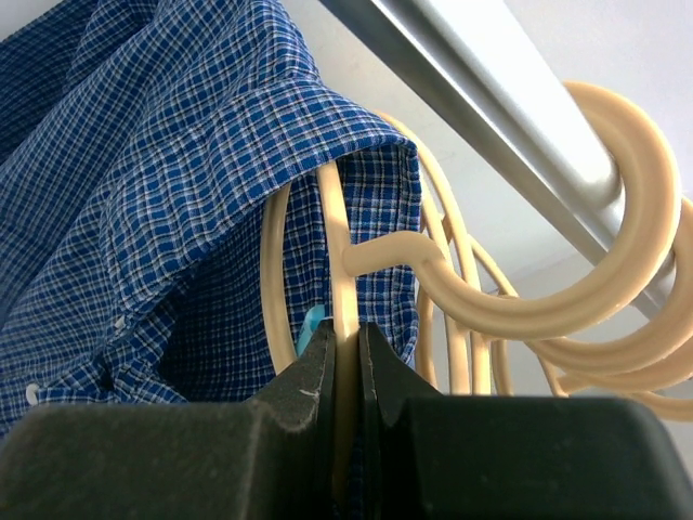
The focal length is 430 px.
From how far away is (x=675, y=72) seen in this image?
1.216ft

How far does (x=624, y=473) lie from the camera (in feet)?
0.10

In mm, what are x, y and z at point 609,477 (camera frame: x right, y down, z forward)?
(18, 15, 29)

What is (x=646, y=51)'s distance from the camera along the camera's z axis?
361 mm

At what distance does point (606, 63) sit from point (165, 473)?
461mm

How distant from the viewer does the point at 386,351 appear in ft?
0.35

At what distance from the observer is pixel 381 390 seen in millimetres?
85

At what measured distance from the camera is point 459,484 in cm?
3.7

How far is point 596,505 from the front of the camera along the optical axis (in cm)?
2.8

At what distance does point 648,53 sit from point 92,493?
1.569ft

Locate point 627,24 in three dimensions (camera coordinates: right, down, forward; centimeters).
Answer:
(23.4, -19.9, 34.7)

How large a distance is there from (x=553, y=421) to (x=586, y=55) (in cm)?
43.3

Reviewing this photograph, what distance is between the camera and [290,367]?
98 mm

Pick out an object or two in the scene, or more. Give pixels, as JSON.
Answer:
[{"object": "pale tan hanger", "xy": [344, 260]}]

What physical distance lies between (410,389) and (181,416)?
0.180ft
